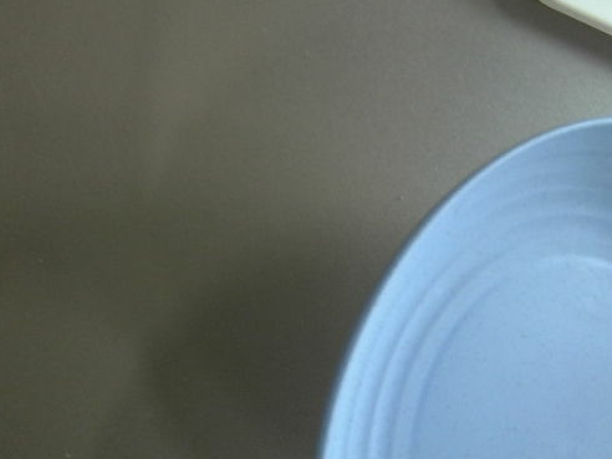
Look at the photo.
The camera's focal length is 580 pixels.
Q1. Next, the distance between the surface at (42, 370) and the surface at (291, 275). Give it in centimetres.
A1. 9.7 cm

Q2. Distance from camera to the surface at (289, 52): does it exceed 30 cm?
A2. no

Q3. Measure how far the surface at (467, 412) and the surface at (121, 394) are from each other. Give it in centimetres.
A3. 12.0 cm

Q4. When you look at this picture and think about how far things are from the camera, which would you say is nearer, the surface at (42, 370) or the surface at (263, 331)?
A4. the surface at (42, 370)

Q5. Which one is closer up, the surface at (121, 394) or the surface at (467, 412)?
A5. the surface at (467, 412)

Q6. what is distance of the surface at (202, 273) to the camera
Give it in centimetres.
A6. 21.8 cm

